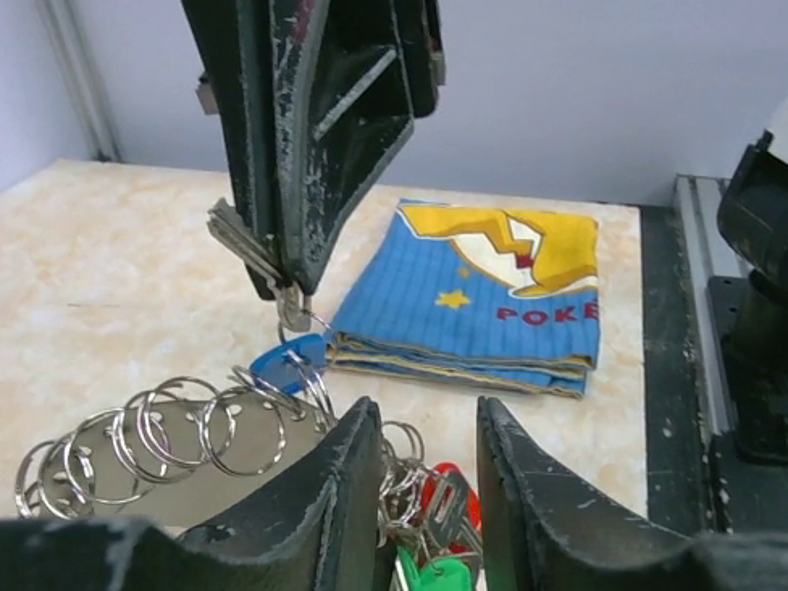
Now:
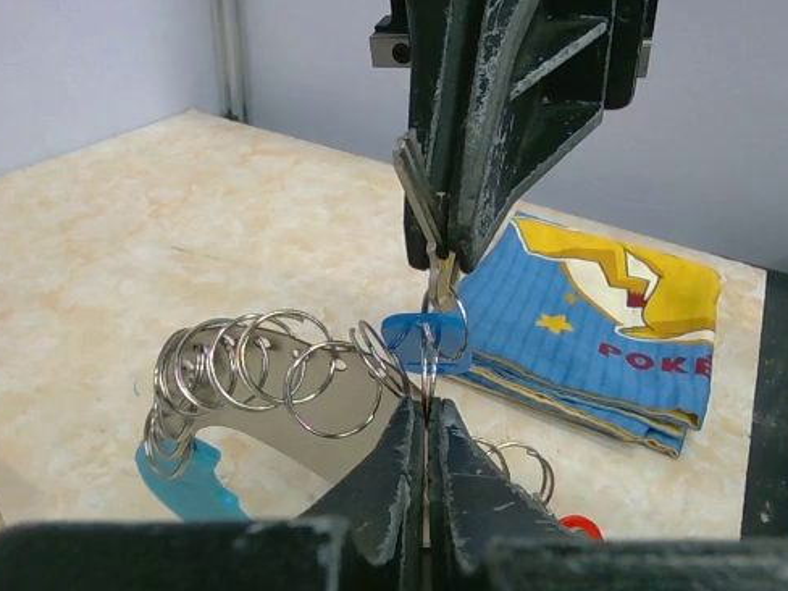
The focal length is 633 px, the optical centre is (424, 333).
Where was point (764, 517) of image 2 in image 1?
[667, 432]
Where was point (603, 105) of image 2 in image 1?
[412, 116]
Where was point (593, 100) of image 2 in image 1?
[402, 114]
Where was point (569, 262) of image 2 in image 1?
[457, 238]
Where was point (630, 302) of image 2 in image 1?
[519, 264]
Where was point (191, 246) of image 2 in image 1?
[88, 299]
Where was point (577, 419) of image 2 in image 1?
[486, 383]
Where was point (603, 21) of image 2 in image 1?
[390, 49]
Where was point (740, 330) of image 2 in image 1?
[622, 268]
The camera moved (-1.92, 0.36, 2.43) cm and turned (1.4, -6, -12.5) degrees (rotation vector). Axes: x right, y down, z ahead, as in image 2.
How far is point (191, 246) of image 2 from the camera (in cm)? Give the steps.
Match in image 1: (88, 299)
Lens distortion: small
With the camera's turn undone = (88, 299) rotated by (-1.4, 6, 12.5) degrees = (182, 254)
Disparity in x = 182 - 191 = -9 px, too small to triangulate
Depth: about 54.1 cm
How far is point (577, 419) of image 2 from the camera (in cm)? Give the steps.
Match in image 1: (486, 383)
Lens distortion: small
With the camera's turn undone = (486, 383) rotated by (-1.4, 6, 12.5) degrees = (539, 419)
Disparity in x = 539 - 577 = -38 px
Pixels from centre = 539 - 424 = 115 px
Depth = (focal length * move right - pixels from centre * move ahead) / disparity = (633 * (-1.92) - 115 * 2.43) / (-38) = (-1215.36 - 279.45) / (-38) = -1494.81 / (-38) = 39.3 cm
